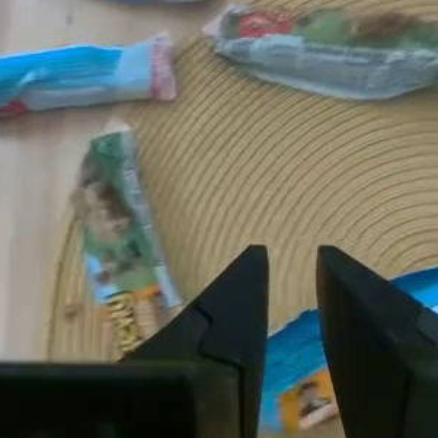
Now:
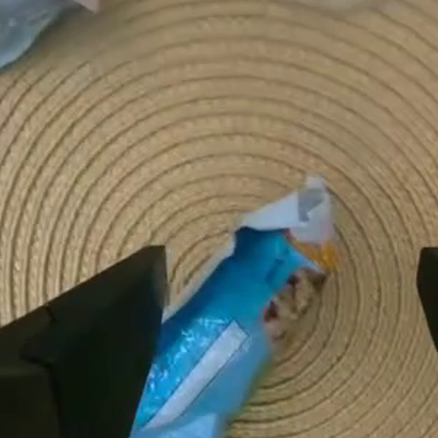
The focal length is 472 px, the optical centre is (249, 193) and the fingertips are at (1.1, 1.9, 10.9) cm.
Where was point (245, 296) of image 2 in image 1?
out of view
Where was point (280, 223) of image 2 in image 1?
out of view
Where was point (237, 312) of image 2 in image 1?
out of view
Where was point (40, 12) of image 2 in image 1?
[417, 81]
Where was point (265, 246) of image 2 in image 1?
out of view
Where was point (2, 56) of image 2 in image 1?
[374, 94]
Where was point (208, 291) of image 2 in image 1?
out of view
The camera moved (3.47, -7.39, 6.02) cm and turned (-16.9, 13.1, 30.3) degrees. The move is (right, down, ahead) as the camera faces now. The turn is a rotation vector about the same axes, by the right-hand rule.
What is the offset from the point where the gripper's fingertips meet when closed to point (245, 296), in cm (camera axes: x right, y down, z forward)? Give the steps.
In image 1: out of view, so can't triangulate
Depth ≈ 10.3 cm
Right of the camera = (x - centre x) * depth / focal length = (245 - 249) * 10.3 / 472 = -0.1 cm
Down from the camera = (y - centre y) * depth / focal length = (296 - 193) * 10.3 / 472 = 2.2 cm
From the fingertips = (right, down, depth) - fingertips = (-0.1, 2.2, 10.3) - (1.1, 1.9, 10.9) = (-1.2, 0.3, -0.6) cm
Between the fingers? yes
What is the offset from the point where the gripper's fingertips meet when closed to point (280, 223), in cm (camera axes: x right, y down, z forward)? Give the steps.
In image 1: out of view, so can't triangulate
Depth ≈ 10.1 cm
Right of the camera = (x - centre x) * depth / focal length = (280 - 249) * 10.1 / 472 = 0.7 cm
Down from the camera = (y - centre y) * depth / focal length = (223 - 193) * 10.1 / 472 = 0.6 cm
From the fingertips = (right, down, depth) - fingertips = (0.7, 0.6, 10.1) - (1.1, 1.9, 10.9) = (-0.4, -1.3, -0.8) cm
Between the fingers? maybe
